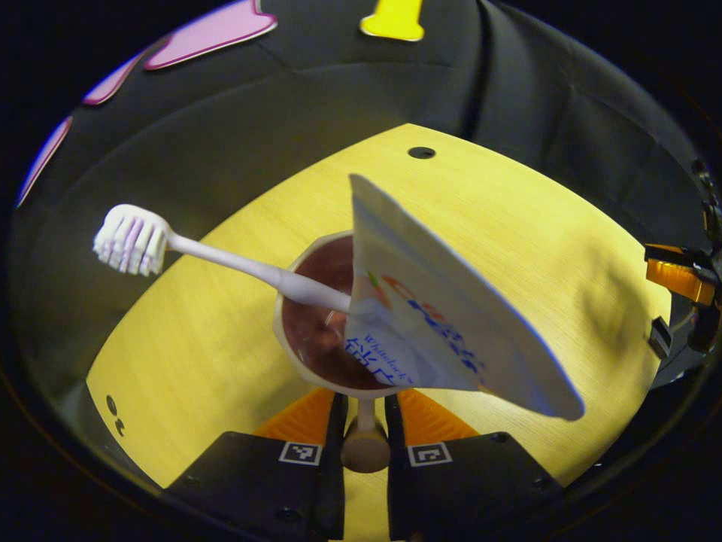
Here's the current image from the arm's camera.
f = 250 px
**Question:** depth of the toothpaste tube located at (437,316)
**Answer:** 4.9 centimetres, roughly.

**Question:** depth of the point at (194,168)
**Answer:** 22.0 centimetres, roughly.

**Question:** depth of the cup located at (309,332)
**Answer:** 9.8 centimetres, roughly.

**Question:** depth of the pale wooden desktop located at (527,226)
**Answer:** 26.9 centimetres, roughly.

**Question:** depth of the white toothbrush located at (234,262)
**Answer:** 7.8 centimetres, roughly.

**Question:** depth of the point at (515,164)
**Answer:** 33.8 centimetres, roughly.

